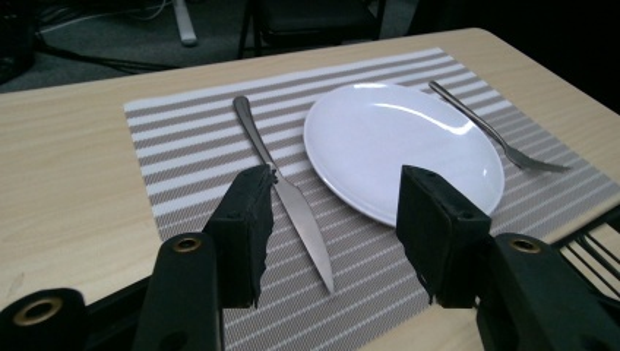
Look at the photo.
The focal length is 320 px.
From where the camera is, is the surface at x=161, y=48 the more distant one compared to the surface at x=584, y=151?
yes
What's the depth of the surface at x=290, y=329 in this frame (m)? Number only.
0.212
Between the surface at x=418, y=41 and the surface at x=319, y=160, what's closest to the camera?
surface at x=319, y=160
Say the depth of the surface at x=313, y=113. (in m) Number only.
0.331
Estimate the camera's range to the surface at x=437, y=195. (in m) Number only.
0.083
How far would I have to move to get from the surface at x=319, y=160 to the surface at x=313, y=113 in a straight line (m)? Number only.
0.062
